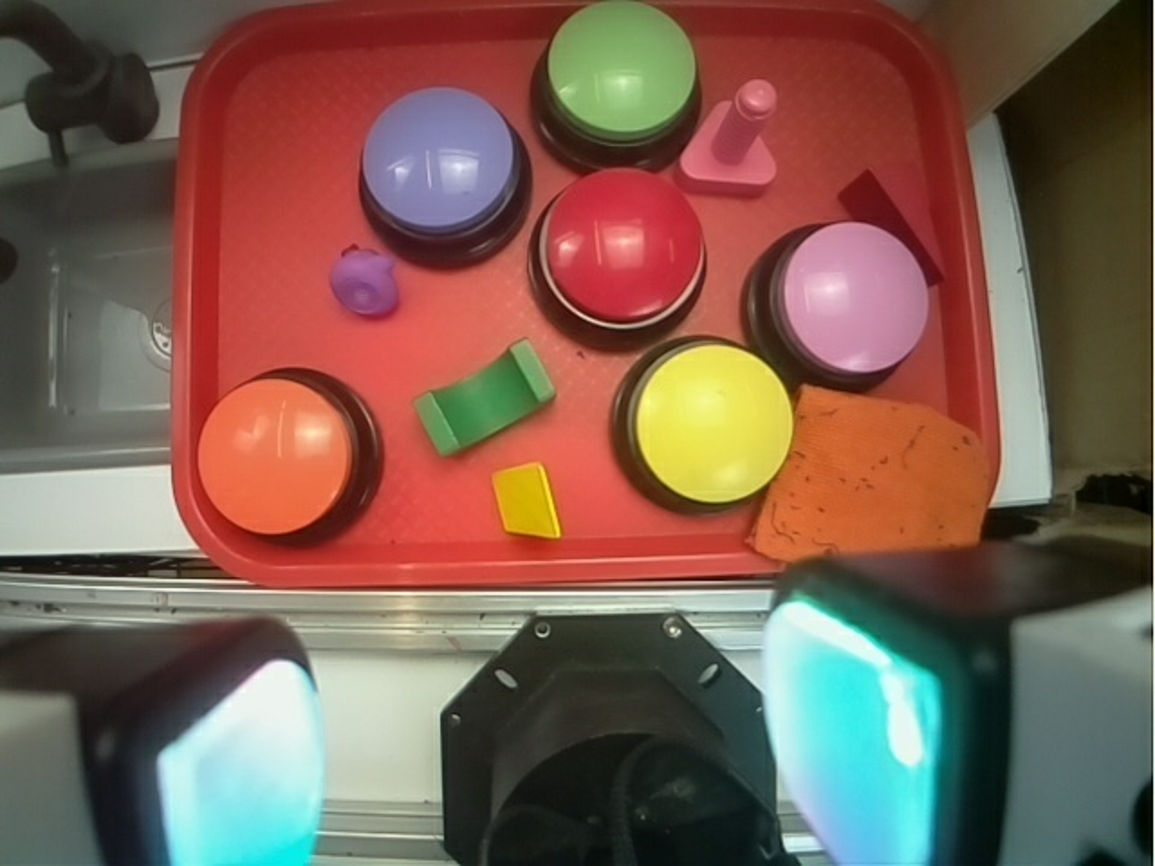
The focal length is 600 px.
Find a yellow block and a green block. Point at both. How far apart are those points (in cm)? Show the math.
Yellow block: pixel (527, 500), depth ≈ 25.9 cm
Green block: pixel (482, 399), depth ≈ 28.8 cm
Gap across the image ≈ 5.1 cm
Depth gap = 28.8 - 25.9 = 2.9 cm
Distance = √(gap across the image² + depth gap²) = √(5.1² + 2.9²) = 5.9 cm
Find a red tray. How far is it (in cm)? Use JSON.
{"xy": [273, 55], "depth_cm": 30.5}
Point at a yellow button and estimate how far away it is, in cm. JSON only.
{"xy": [713, 424], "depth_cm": 26.4}
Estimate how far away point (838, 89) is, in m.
0.311
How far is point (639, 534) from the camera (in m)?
0.297
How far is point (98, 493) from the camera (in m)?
0.295
